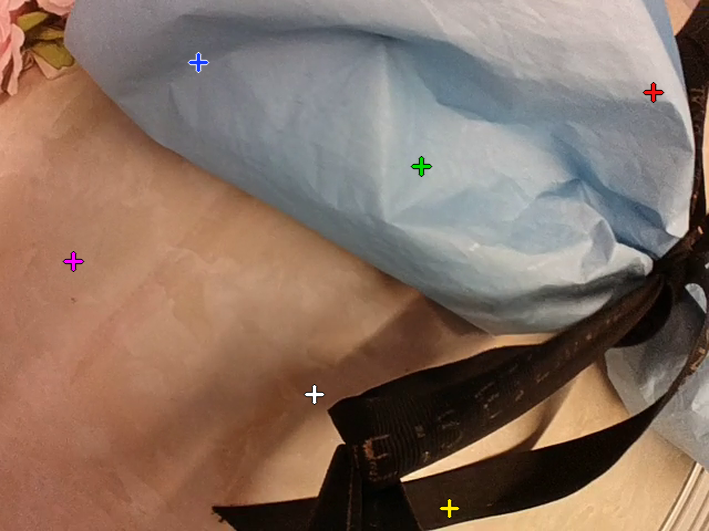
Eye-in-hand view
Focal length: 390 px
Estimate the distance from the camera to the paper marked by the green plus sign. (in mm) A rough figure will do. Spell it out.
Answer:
ninety millimetres
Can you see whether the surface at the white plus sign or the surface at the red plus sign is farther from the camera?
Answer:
the surface at the white plus sign
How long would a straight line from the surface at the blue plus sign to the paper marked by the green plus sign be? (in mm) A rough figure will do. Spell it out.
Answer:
fifty-nine millimetres
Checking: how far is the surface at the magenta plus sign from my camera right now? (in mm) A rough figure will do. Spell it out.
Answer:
one hundred twenty-three millimetres
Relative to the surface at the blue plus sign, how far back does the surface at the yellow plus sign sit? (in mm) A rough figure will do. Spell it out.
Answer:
forty-nine millimetres
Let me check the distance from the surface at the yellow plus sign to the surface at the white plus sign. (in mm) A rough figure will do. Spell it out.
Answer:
seventy millimetres
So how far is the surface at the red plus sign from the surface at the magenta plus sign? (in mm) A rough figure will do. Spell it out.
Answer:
one hundred eighty-eight millimetres
